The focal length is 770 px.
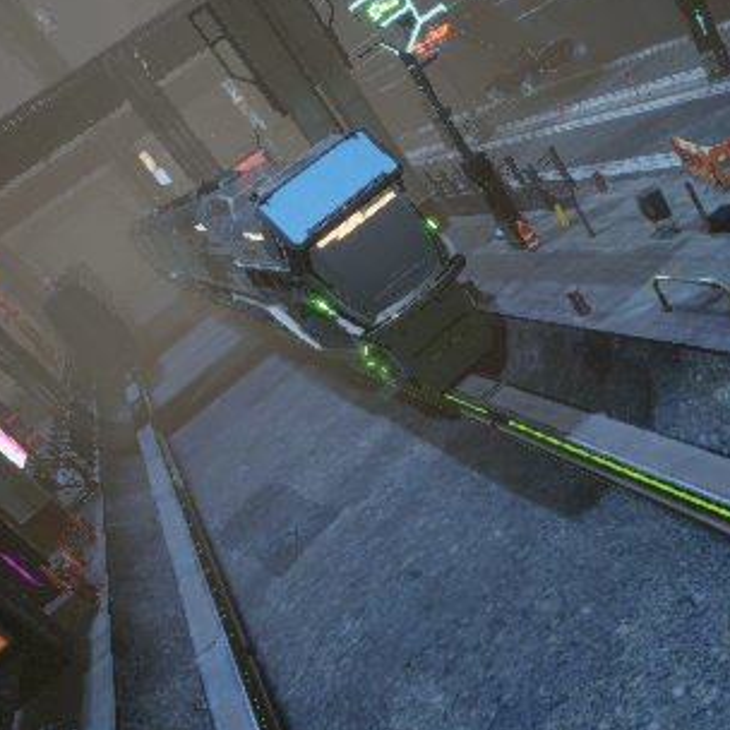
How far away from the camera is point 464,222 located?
24.3m

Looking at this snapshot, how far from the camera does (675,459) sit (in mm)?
9452

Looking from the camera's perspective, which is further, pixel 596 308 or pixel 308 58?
pixel 308 58

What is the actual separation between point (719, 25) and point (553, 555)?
21.8 m

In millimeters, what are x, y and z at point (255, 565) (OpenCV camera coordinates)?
(-2212, 4282, 16559)

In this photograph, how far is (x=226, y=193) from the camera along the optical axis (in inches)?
1087

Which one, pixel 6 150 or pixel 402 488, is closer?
pixel 402 488

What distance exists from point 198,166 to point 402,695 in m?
36.7

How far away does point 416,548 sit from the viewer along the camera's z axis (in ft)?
43.0

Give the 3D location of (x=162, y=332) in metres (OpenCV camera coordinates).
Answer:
(-12.97, -1.95, 53.59)

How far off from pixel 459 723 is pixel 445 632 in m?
1.68

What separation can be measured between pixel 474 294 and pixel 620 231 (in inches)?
142

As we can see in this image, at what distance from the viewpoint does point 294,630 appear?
1353cm

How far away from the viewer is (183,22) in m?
41.2

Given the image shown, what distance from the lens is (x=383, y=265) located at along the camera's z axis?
51.4 ft

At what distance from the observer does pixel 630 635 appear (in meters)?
8.62

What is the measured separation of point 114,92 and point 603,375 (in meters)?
35.1

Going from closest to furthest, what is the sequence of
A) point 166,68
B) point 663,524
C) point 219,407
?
point 663,524, point 219,407, point 166,68

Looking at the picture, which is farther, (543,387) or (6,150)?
(6,150)

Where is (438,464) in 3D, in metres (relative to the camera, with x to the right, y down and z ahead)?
(1.50, 2.00, 15.03)

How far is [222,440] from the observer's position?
999 inches

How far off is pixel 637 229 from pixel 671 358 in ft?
16.4

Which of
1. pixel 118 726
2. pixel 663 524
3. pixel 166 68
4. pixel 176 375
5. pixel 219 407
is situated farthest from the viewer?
pixel 166 68
